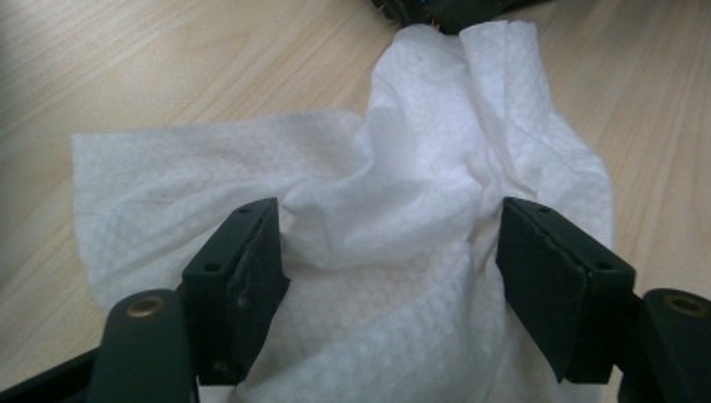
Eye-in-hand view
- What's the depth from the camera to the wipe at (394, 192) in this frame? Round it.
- It's about 0.10 metres away.
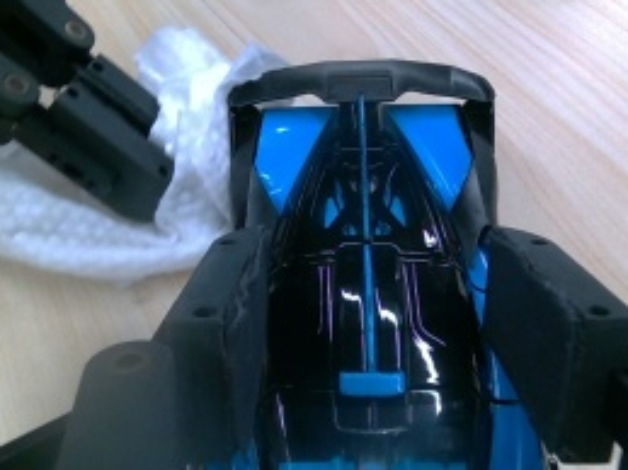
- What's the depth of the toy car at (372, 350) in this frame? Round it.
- It's about 0.08 metres away.
